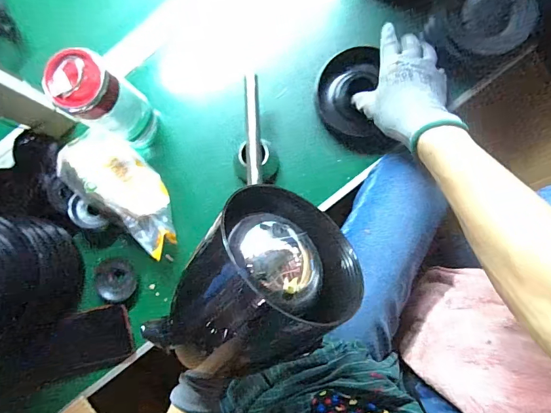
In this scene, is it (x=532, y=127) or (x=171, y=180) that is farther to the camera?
(x=532, y=127)

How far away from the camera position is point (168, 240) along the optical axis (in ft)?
1.654

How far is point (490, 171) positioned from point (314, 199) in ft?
0.768

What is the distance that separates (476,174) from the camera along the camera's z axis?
1.131 feet

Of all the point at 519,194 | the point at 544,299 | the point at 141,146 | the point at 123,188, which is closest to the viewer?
the point at 544,299

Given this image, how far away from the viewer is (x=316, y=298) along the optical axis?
0.318m

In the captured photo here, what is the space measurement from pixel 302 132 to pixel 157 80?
0.789 ft

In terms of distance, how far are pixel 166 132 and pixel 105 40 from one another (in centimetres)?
24.9

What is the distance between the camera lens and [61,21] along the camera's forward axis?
0.616 m

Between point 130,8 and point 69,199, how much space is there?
1.259ft

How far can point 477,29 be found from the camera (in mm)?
493

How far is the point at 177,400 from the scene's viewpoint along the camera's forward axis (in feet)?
1.267

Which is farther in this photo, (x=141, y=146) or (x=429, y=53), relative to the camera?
(x=141, y=146)

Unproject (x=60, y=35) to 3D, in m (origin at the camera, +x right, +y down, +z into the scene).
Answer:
(-0.352, -0.279, 0.619)

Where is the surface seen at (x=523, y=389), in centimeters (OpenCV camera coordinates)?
(26.8, 19.8, 42.0)

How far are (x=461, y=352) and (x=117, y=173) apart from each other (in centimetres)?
48.7

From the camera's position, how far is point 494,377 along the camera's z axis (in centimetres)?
43.4

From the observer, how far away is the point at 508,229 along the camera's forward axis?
31.8 cm

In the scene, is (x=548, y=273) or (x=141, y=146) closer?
(x=548, y=273)

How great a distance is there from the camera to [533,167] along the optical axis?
638 millimetres

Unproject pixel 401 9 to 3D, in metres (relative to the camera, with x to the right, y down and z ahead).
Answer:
(0.164, -0.259, 0.515)

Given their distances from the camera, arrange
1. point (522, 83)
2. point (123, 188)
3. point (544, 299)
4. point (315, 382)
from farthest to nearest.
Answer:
1. point (522, 83)
2. point (123, 188)
3. point (315, 382)
4. point (544, 299)

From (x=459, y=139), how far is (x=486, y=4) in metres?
0.227
